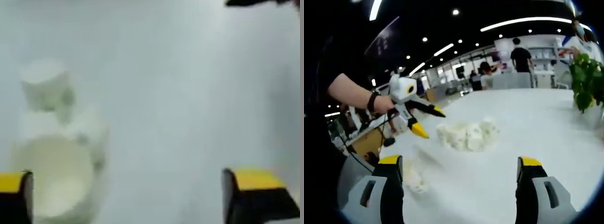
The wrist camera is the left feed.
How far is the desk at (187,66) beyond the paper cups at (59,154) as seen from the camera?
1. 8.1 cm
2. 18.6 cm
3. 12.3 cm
2. 18.6 cm

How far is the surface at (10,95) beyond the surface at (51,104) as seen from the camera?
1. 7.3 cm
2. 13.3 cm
1. 7.3 cm

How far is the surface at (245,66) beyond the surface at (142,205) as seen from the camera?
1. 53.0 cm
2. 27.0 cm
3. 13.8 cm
3. 13.8 cm

